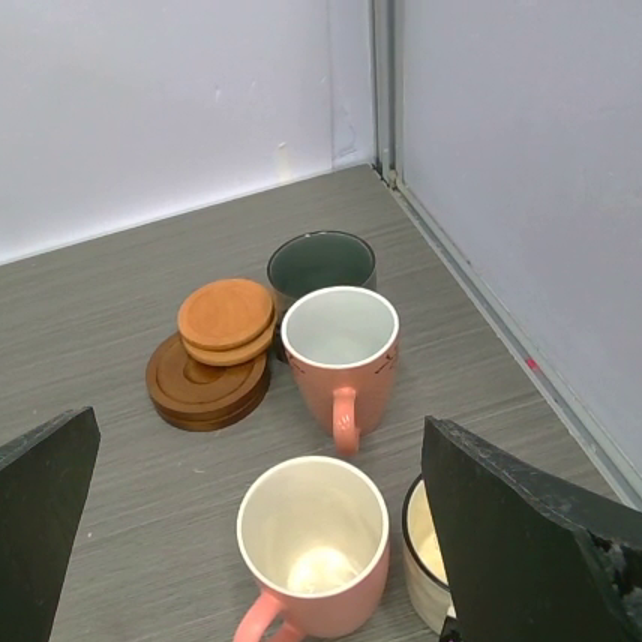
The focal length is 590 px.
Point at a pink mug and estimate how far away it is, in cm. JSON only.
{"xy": [312, 518], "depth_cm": 37.0}
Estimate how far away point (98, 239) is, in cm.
73.3
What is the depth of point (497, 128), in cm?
51.5
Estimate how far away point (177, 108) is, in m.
0.685
